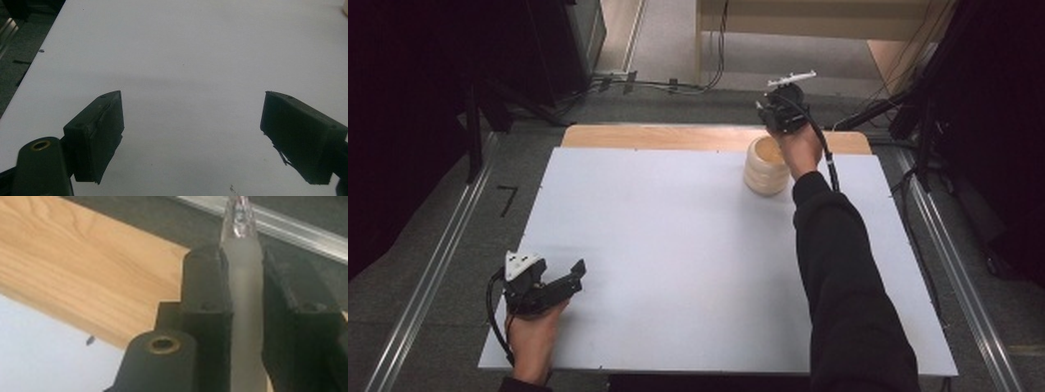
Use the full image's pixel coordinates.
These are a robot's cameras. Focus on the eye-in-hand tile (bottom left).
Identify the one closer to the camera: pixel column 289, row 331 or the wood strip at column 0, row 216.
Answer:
pixel column 289, row 331
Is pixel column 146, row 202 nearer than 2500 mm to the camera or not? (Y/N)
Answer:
Y
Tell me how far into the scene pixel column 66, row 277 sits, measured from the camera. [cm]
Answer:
approx. 30.9 cm
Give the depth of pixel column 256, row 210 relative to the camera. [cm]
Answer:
approx. 120.3 cm
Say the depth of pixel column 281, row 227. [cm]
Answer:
approx. 116.7 cm
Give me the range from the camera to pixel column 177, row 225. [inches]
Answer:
approx. 46.3 in
